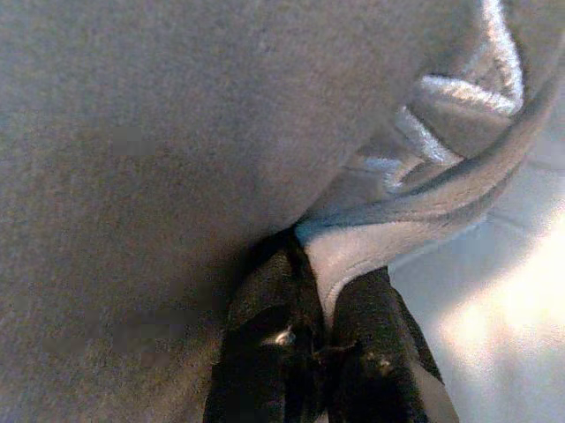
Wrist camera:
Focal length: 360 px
camera range to the point at x=315, y=232: 2.9 inches
distance the point at x=315, y=232 to the point at x=478, y=201: 1.4 inches
the point at x=418, y=93 camera range: 2.4 inches
